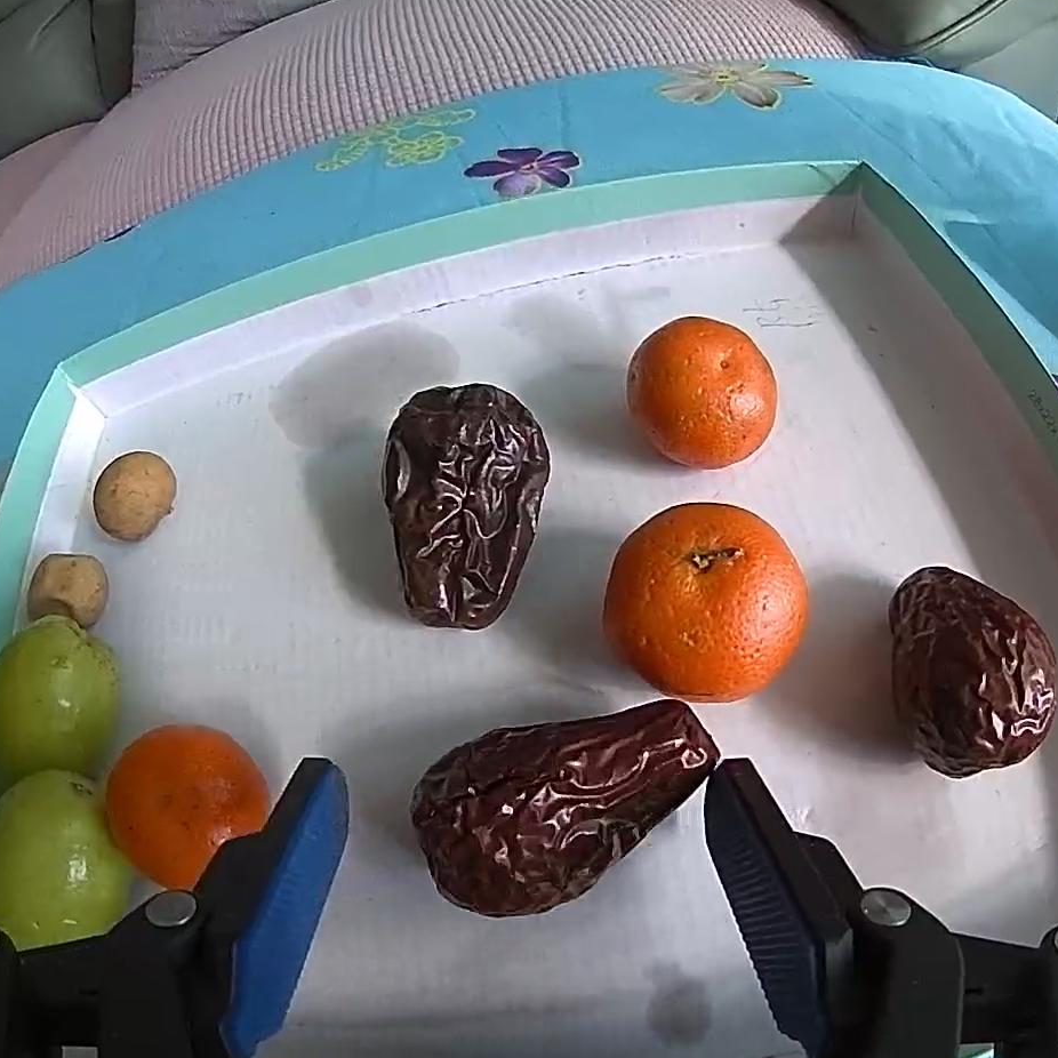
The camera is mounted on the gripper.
The real width of the large orange at column 705, row 607 is roughly 4 centimeters.
Measured along its longest side, the wrinkled dark brown date at column 527, row 814 is about 5 centimeters.
The real-world width of the wrinkled dark brown date at column 527, row 814 is close to 3 centimeters.
Straight-line distance, the large orange at column 705, row 607 to the wrinkled dark brown date at column 527, row 814: 5 centimeters.
